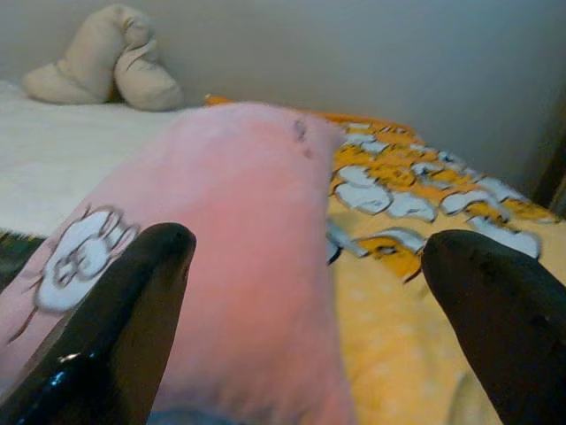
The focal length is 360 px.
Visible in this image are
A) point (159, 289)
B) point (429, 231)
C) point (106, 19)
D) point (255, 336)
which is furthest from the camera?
point (106, 19)

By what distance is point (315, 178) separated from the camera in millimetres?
324

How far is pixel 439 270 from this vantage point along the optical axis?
98 mm

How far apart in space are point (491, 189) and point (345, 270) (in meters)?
0.58

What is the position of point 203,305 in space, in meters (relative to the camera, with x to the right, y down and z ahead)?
(-0.044, 0.054, 0.203)

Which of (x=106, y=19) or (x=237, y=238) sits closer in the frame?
(x=237, y=238)

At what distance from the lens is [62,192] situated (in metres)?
0.57

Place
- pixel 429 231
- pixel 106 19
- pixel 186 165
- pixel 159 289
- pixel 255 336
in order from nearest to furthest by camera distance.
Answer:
pixel 159 289 < pixel 255 336 < pixel 186 165 < pixel 429 231 < pixel 106 19

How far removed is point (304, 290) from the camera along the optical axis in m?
0.23

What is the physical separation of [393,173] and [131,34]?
92.3 centimetres

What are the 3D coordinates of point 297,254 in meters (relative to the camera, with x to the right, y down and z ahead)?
(0.010, 0.031, 0.240)

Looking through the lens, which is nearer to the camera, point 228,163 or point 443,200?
point 228,163

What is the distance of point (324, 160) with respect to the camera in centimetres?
36.7

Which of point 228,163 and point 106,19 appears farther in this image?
point 106,19

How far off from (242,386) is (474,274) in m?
0.15

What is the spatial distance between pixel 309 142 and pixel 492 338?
306 millimetres

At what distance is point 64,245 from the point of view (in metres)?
0.25

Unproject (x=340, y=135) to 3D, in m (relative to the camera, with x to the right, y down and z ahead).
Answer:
(0.079, -0.098, 0.483)

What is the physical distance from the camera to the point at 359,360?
0.25m

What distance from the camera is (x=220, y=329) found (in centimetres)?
19.7

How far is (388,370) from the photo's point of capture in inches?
9.66

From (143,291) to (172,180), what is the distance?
0.721ft

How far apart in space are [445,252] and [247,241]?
15.5 cm
